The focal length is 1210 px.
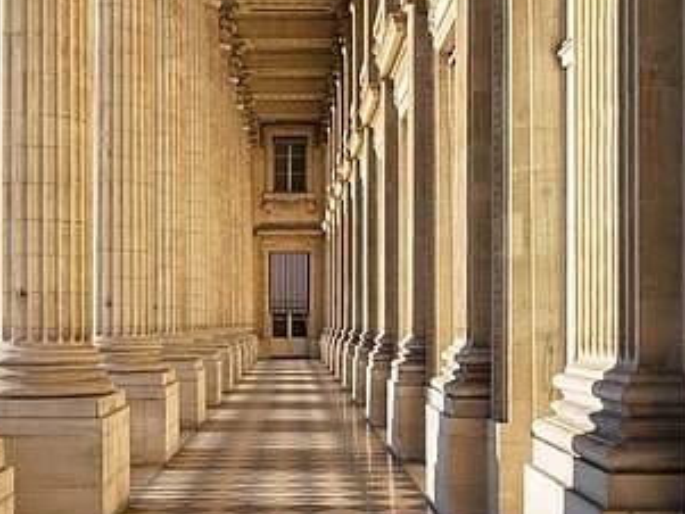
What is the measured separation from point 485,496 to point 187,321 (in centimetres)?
1144

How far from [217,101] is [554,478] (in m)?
23.5

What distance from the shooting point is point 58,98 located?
31.2ft

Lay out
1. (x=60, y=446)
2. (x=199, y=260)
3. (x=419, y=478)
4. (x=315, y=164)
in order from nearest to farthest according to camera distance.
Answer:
(x=60, y=446)
(x=419, y=478)
(x=199, y=260)
(x=315, y=164)

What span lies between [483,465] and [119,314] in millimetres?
5637

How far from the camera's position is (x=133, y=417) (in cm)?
1332

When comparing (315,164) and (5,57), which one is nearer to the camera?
(5,57)

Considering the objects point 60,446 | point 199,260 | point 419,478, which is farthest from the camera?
point 199,260

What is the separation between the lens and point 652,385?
5.18 m

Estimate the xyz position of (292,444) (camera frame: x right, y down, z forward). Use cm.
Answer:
(-66, 247, 1580)

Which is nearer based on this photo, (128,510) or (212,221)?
(128,510)

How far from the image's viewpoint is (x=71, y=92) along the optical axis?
9639 mm

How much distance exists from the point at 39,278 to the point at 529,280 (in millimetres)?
3828

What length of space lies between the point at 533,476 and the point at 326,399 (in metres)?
17.8

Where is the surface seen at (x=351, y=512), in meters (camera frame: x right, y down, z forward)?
(0.08, 2.24, 10.54)

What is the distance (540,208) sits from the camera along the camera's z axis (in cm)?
872

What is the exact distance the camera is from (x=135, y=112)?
13961 mm

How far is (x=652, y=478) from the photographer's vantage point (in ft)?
16.4

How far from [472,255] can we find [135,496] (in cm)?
400

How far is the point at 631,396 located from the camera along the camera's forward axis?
5.16 meters

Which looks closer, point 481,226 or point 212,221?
point 481,226

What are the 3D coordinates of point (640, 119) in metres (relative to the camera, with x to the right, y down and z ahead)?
(1.28, -0.59, 5.25)

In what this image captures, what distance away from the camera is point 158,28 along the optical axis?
1802 cm
